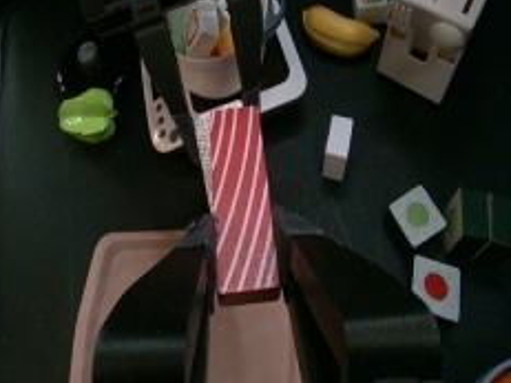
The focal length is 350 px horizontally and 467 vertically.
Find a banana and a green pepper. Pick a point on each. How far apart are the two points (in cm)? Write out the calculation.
Banana: pixel (343, 27), depth ≈ 43.2 cm
Green pepper: pixel (89, 116), depth ≈ 44.0 cm
Gap in the image plane ≈ 33.1 cm
Depth gap = 44.0 - 43.2 = 0.8 cm
Straight-line distance = sqrt(gap in the image plane^2 + depth gap^2) = sqrt(33.1^2 + 0.8^2) = 33.1 cm
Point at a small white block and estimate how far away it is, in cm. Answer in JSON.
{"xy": [339, 145], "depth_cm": 35.7}
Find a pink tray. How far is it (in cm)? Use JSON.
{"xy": [248, 375], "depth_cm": 30.7}
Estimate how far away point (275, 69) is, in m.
0.437
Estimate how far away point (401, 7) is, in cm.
34.9
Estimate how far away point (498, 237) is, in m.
0.293
